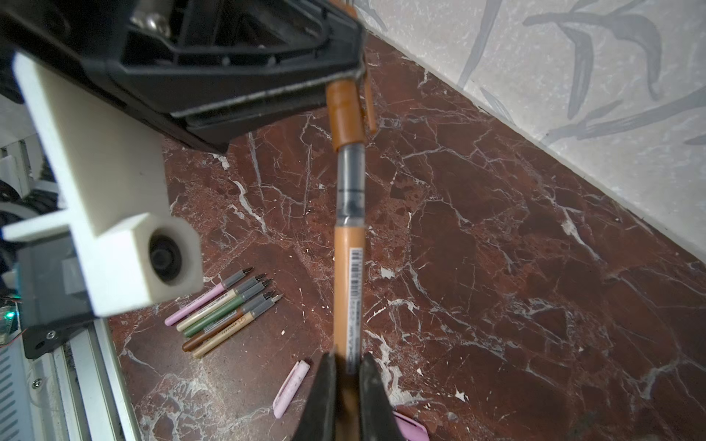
- Which is closest to the camera between the spot at pixel (143, 58) and the spot at pixel (614, 67)?
= spot at pixel (143, 58)
- Depth to the spot at pixel (52, 243), please. [millimetres]
= 84
- From where the camera stands, is the spot at pixel (224, 373) or the spot at pixel (269, 99) closer?
= spot at pixel (269, 99)
- Estimate depth: the spot at pixel (340, 359). [millimetres]
= 89
- Report the depth value at the spot at pixel (605, 255). [millimetres]
= 363
